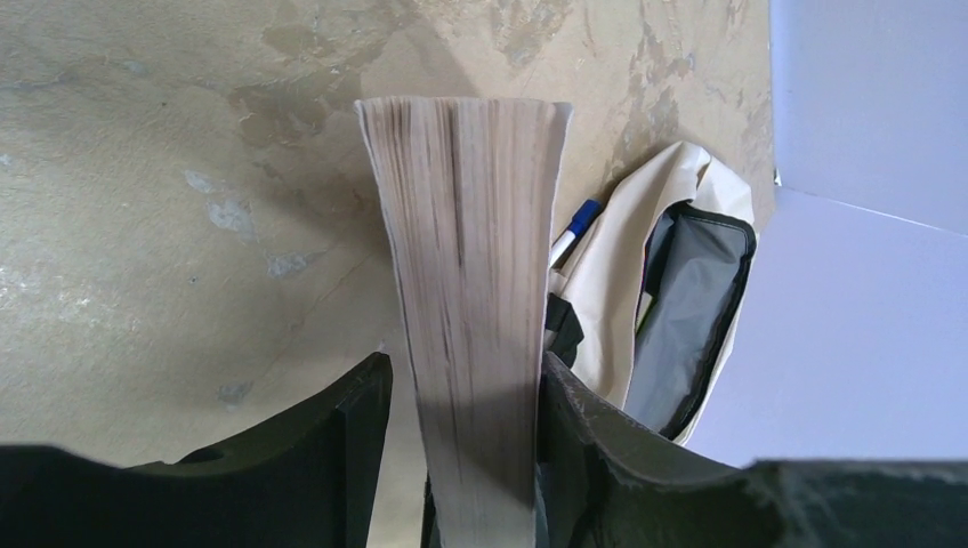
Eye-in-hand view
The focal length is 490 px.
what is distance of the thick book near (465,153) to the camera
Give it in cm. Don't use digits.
ten centimetres

